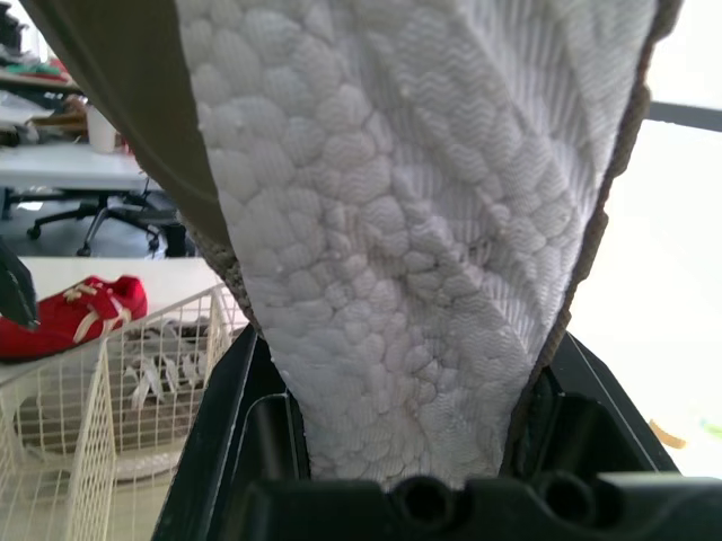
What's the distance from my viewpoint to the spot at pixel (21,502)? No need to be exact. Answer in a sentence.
I'd estimate 35cm.
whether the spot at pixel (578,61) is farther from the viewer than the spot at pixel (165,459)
no
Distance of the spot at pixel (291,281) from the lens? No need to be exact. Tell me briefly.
Looks like 6cm.
